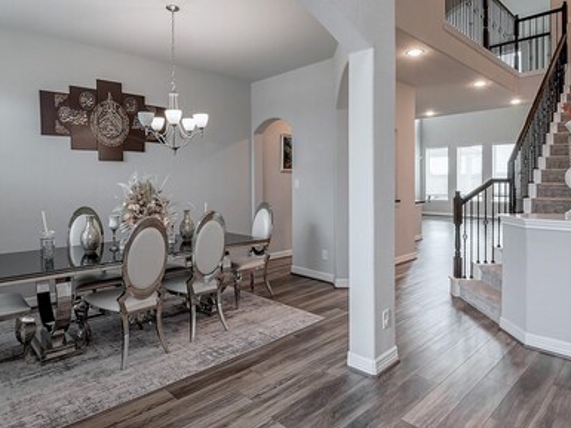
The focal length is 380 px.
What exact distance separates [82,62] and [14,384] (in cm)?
350

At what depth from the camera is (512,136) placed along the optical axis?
1113 cm

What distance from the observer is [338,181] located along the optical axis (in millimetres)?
4921

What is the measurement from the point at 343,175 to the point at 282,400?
3099 mm

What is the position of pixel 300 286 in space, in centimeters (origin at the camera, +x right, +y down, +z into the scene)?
(19, 91, 495)

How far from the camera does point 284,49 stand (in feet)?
14.9

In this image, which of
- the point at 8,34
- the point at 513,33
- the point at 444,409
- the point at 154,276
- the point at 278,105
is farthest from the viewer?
the point at 513,33

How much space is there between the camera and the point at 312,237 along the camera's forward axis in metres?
5.31

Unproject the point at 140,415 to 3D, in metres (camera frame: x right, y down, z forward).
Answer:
(-0.84, 1.15, 2.27)

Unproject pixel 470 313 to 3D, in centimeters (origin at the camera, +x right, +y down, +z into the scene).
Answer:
(183, 96, 383)

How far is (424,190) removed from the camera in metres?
13.2

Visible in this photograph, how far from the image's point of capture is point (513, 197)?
13.8ft

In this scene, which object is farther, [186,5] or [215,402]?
[186,5]

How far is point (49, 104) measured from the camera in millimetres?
4146

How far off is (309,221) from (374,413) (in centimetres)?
324

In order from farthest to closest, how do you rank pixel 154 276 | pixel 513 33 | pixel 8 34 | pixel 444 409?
pixel 513 33, pixel 8 34, pixel 154 276, pixel 444 409

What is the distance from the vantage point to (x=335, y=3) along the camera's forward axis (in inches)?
86.4

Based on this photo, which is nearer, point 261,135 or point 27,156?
point 27,156

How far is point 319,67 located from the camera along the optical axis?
201 inches

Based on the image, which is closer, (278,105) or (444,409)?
(444,409)

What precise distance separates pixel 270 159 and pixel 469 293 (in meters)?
3.97

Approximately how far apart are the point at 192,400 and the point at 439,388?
1.56 m

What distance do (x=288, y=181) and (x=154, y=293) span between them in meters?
4.40
